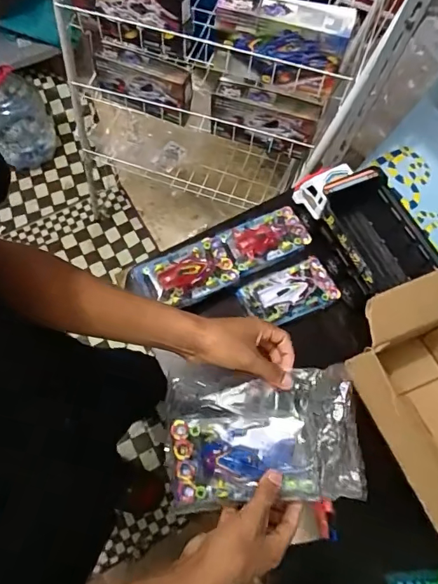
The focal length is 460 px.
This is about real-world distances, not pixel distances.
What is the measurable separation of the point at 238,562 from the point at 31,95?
1.905 metres

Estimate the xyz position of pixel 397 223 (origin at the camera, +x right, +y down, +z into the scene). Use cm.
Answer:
(32.1, -12.8, 85.5)

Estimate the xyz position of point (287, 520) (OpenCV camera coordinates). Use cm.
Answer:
(7.7, 26.6, 57.5)

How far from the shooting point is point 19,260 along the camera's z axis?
0.491 m

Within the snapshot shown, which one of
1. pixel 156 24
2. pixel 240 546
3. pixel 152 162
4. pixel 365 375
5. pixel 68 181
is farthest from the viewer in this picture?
pixel 68 181

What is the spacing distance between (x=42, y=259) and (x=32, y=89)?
1652 mm

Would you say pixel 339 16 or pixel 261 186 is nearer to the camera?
pixel 339 16

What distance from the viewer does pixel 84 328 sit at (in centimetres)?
52.7

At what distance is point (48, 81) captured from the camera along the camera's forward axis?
191.6cm

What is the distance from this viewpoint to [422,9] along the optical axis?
61.1 centimetres

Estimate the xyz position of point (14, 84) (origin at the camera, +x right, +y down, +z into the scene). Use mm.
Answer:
(-850, -864, 1777)

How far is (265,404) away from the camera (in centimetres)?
58.9

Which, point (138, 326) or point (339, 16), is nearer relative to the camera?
point (138, 326)

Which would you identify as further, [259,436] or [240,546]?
[259,436]

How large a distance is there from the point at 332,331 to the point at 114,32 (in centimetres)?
73.8

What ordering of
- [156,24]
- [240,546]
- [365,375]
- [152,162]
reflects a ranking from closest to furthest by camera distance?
[240,546] → [365,375] → [156,24] → [152,162]

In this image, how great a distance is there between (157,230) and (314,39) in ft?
3.774

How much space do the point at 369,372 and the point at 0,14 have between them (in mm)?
1909

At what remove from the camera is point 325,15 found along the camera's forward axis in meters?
0.745

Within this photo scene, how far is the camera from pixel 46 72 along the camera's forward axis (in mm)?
1889

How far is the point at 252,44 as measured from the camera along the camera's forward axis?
31.39 inches

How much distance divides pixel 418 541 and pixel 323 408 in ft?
1.399

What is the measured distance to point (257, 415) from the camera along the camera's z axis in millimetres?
588
